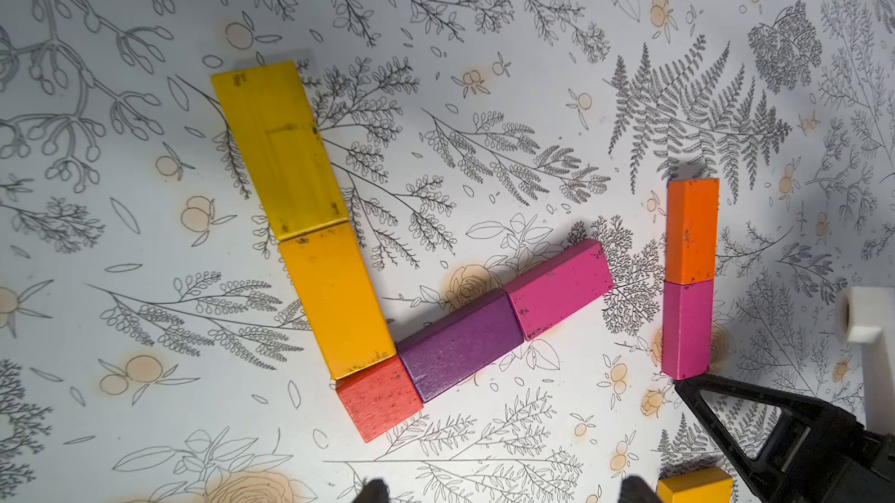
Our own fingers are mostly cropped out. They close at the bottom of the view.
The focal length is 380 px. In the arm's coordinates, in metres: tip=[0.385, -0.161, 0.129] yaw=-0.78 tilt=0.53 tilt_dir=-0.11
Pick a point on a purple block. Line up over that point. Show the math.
Purple block: at (447, 350)
Going straight down, the gripper lands at: (417, 365)
Offset right in the picture ≈ 0.016 m
Offset up in the picture ≈ 0.004 m
Picture right, in the arm's axes = (cos(yaw), sin(yaw)) = (cos(-0.78), sin(-0.78)) = (0.711, -0.703)
Picture up, in the arm's axes = (-sin(yaw), cos(yaw)) = (0.703, 0.711)
Move = offset right × picture right + offset up × picture up = 0.016 × (0.711, -0.703) + 0.004 × (0.703, 0.711) = (0.014, -0.008) m
Goal = tip + move = (0.385, -0.161) + (0.014, -0.008) = (0.399, -0.169) m
Distance to move = √(0.014² + (-0.008)²) = 0.016 m
Lined up before the move (within 0.02 m)? 0.016 < 0.02, so yes
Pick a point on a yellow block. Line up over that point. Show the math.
Yellow block: at (323, 257)
Going straight down, the gripper lands at: (417, 365)
Offset right in the picture ≈ -0.037 m
Offset up in the picture ≈ 0.050 m
Picture right, in the arm's axes = (cos(yaw), sin(yaw)) = (cos(-0.78), sin(-0.78)) = (0.711, -0.703)
Picture up, in the arm's axes = (-sin(yaw), cos(yaw)) = (0.703, 0.711)
Move = offset right × picture right + offset up × picture up = -0.037 × (0.711, -0.703) + 0.050 × (0.703, 0.711) = (0.009, 0.062) m
Goal = tip + move = (0.385, -0.161) + (0.009, 0.062) = (0.394, -0.099) m
Distance to move = √(0.009² + 0.062²) = 0.063 m
Lined up before the move (within 0.02 m)? 0.063 ≥ 0.02, so no
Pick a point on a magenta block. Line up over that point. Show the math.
Magenta block: at (567, 280)
Going straight down, the gripper lands at: (417, 365)
Offset right in the picture ≈ 0.082 m
Offset up in the picture ≈ 0.033 m
Picture right, in the arm's axes = (cos(yaw), sin(yaw)) = (cos(-0.78), sin(-0.78)) = (0.711, -0.703)
Picture up, in the arm's axes = (-sin(yaw), cos(yaw)) = (0.703, 0.711)
Move = offset right × picture right + offset up × picture up = 0.082 × (0.711, -0.703) + 0.033 × (0.703, 0.711) = (0.082, -0.034) m
Goal = tip + move = (0.385, -0.161) + (0.082, -0.034) = (0.467, -0.195) m
Distance to move = √(0.082² + (-0.034)²) = 0.089 m
Lined up before the move (within 0.02 m)? 0.089 ≥ 0.02, so no
